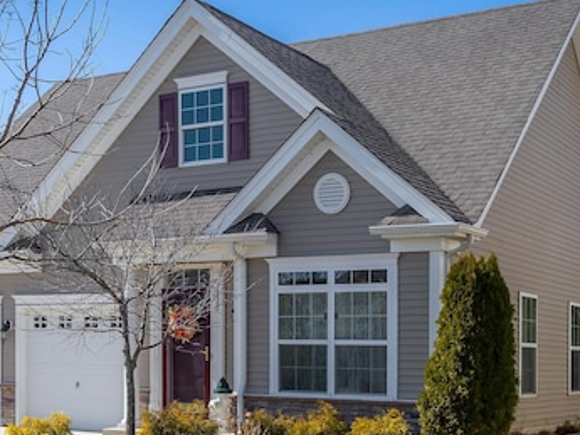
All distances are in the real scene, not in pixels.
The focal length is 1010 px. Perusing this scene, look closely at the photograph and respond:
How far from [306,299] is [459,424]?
3420mm

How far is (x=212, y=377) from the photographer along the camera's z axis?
52.3 ft

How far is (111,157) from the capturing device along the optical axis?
18.3 m

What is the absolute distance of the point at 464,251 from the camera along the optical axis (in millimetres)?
14282

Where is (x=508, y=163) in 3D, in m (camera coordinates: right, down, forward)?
(3.28, -0.80, 15.19)

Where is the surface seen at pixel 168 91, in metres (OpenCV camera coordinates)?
(-2.13, -2.22, 17.81)

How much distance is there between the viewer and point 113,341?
17.4 m

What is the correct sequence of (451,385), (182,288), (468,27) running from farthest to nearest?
(468,27) > (182,288) > (451,385)

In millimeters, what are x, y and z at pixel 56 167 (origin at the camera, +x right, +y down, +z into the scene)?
(-4135, -891, 17823)

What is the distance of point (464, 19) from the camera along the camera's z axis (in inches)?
777

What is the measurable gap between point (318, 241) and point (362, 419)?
110 inches

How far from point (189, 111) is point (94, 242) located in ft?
14.2

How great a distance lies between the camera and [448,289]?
13.1 m

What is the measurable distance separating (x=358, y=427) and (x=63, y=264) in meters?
4.51

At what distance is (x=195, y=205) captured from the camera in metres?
16.8

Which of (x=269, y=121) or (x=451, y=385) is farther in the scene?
(x=269, y=121)

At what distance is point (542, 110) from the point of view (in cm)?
1735

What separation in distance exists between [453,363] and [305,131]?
4.10 meters

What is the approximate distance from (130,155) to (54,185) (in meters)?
1.47

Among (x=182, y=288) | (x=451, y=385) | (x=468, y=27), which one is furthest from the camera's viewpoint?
(x=468, y=27)

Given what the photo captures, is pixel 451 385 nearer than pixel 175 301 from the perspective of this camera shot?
Yes

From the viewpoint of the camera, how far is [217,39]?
56.4 feet

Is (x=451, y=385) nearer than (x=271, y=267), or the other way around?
(x=451, y=385)
